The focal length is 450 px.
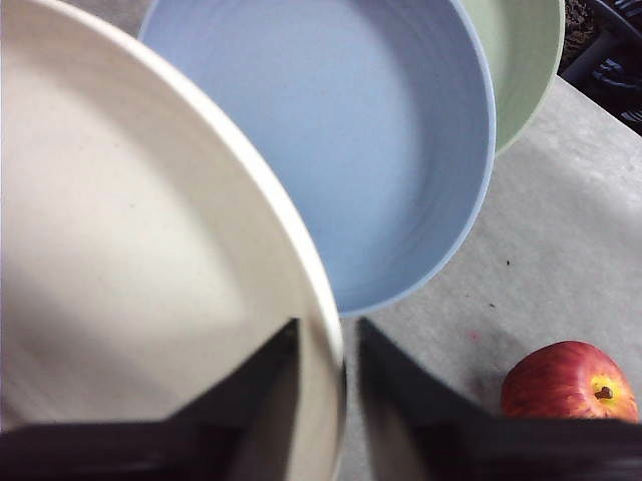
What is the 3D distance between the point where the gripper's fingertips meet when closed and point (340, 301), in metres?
0.130

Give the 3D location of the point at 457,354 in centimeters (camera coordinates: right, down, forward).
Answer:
(9.3, 8.1, 32.8)

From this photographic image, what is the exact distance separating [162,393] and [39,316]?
0.059 m

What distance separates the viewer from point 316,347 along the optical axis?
0.123 metres

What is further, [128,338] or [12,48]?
[128,338]

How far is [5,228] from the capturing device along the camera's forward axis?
0.564 feet

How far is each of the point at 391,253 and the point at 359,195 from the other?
1.42 inches

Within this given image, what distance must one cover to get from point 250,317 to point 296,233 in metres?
0.047

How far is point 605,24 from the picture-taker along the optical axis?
43.65 inches

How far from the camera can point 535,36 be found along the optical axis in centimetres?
30.8

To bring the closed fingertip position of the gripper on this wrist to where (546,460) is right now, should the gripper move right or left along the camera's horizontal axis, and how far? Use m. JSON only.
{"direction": "right", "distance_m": 0.025}

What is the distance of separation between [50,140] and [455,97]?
0.537 ft

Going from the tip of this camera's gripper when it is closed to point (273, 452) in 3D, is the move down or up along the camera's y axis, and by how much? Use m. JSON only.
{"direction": "down", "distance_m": 0.019}

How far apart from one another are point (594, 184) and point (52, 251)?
0.536 metres

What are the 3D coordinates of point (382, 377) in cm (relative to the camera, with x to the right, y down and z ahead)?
(1.2, 2.9, 9.7)

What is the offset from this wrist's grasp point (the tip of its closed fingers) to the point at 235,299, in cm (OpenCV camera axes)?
(-3.1, -0.8, 1.8)

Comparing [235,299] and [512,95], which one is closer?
[235,299]

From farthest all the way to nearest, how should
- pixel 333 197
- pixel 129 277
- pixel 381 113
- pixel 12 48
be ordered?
1. pixel 333 197
2. pixel 381 113
3. pixel 129 277
4. pixel 12 48

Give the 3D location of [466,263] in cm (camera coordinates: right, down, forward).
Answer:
(11.6, 1.8, 38.1)

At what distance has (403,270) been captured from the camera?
0.795 ft

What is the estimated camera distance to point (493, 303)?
14.45 inches

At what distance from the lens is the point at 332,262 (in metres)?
0.264

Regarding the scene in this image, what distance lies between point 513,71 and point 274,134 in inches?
7.26

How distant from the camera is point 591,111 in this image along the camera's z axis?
0.615 meters

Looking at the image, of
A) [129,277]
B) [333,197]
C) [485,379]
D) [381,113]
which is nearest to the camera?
[129,277]

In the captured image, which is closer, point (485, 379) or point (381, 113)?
point (381, 113)

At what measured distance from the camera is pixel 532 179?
1.576 feet
